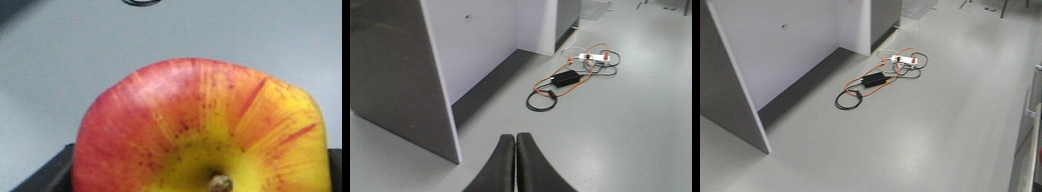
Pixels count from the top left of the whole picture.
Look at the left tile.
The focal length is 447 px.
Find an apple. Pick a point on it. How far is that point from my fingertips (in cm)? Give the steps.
Where the fingertips would meet: at (208, 179), depth ~ 12.0 cm
Apple: at (202, 181), depth ~ 10.3 cm
Forward = object depth - fingertip depth = 10.3 - 12.0 = -1.7 cm
Right of the fingertips ~ -0.1 cm
Down from the fingertips ~ -0.4 cm
Straight-line distance = sqrt(forward**2 + right**2 + down**2) = sqrt((-1.7)**2 + (-0.1)**2 + (-0.4)**2) = 1.7 cm
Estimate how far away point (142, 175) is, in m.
0.10
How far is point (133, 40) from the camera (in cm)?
150.7
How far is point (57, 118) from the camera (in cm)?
132.9
